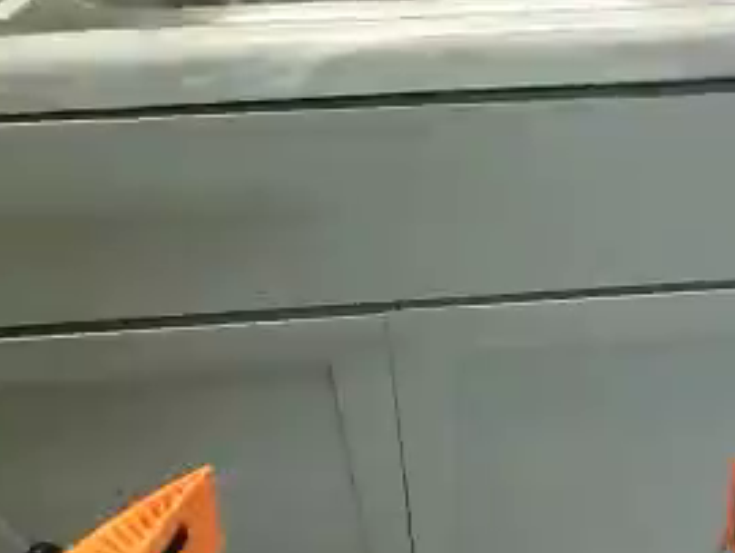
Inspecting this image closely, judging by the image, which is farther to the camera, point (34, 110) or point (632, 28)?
point (34, 110)

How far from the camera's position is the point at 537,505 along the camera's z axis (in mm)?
725

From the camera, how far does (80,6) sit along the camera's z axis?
0.472 meters

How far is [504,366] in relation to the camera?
1.897 ft

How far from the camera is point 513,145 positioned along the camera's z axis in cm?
43.3

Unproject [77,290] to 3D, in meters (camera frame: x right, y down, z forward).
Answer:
(-0.208, 0.012, 0.513)

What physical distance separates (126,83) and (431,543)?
60.5cm

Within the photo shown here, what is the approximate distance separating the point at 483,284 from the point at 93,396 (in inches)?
13.82

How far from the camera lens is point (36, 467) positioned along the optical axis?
2.140 ft

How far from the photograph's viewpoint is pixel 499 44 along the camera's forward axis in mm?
396

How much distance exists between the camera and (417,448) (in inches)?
25.62

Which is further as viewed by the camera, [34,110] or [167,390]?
[167,390]

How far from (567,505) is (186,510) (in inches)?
26.07

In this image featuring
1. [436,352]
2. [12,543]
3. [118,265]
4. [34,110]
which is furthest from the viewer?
[12,543]

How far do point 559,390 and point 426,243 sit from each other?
0.734ft

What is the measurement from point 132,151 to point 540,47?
10.22 inches

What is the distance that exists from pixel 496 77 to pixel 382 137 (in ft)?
0.267

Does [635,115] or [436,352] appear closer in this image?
[635,115]

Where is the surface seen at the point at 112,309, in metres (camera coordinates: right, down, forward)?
(-0.189, 0.027, 0.526)

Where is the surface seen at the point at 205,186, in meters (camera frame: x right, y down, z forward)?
(-0.103, -0.057, 0.456)

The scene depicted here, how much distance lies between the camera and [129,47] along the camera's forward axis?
1.363 ft

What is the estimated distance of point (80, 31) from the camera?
43.0 cm

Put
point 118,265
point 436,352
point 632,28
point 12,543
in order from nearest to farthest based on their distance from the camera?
point 632,28 → point 118,265 → point 436,352 → point 12,543
